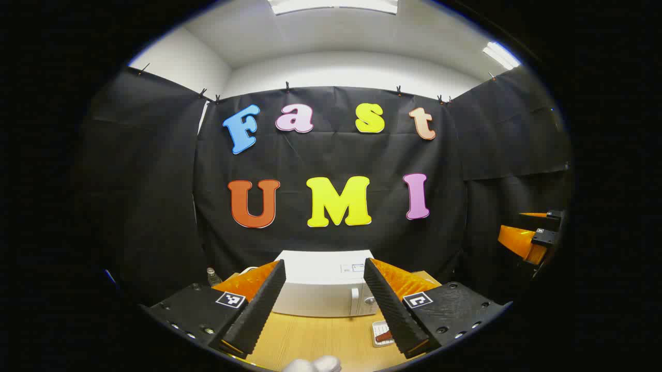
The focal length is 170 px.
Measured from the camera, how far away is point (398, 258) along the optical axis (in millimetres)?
813

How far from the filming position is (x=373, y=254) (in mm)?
819

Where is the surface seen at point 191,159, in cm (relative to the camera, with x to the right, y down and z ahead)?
(-79.2, -19.2, 68.6)

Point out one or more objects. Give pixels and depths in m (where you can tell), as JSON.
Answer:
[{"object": "white microwave oven", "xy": [323, 289], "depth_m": 0.399}, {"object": "wooden bench", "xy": [320, 338]}, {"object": "small bottle", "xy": [210, 276], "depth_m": 0.406}]

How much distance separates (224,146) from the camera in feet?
2.678

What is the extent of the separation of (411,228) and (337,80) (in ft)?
3.823

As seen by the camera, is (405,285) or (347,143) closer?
(405,285)

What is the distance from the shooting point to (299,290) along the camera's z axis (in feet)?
1.312

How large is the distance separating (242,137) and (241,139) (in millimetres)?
15

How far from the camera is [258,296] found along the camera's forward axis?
2.77 inches

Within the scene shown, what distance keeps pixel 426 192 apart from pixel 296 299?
87.4 centimetres

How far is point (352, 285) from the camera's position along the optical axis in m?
0.399

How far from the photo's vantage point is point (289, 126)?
33.37 inches

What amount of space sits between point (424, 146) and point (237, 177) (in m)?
1.115

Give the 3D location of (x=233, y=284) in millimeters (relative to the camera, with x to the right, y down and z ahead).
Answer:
(-64, 73, 79)

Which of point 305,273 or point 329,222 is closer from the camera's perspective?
point 305,273

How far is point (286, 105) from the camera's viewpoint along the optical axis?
85.9 centimetres

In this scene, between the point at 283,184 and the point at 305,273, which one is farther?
the point at 283,184
